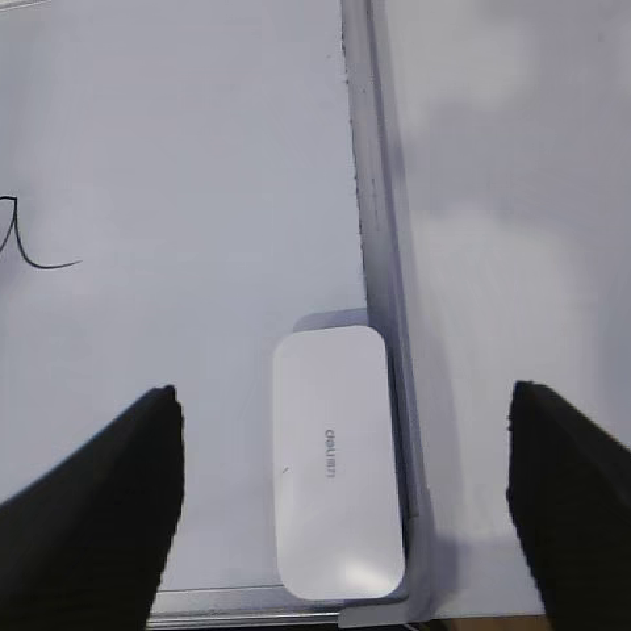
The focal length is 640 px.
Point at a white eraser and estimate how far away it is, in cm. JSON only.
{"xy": [338, 513], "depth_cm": 31.2}
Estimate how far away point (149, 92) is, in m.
0.457
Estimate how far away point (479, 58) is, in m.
0.428
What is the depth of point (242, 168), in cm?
42.6
